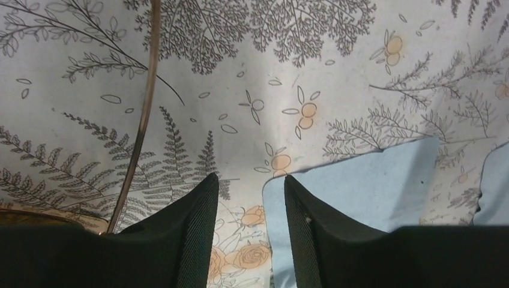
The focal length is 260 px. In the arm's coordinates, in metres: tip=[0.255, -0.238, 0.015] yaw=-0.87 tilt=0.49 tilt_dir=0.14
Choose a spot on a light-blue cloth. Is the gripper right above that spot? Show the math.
Light-blue cloth: pixel (373, 185)
Where the gripper would land: (247, 169)
Error right in the image ≈ 0.098 m
Error up in the image ≈ -0.030 m
Image right, in the arm's axes = (cos(yaw), sin(yaw)) = (cos(-0.87), sin(-0.87)) = (0.645, -0.764)
Image up, in the arm's axes = (-sin(yaw), cos(yaw)) = (0.764, 0.645)
Move = error right * image right + error up * image up = 0.098 * (0.645, -0.764) + (-0.030) * (0.764, 0.645) = (0.040, -0.094) m
Target = tip + move = (0.255, -0.238) + (0.040, -0.094) = (0.295, -0.332) m
Length of the move = sqrt(0.040^2 + (-0.094)^2) = 0.102 m
Lined up (within 0.02 m)? 0.102 >= 0.02, so no
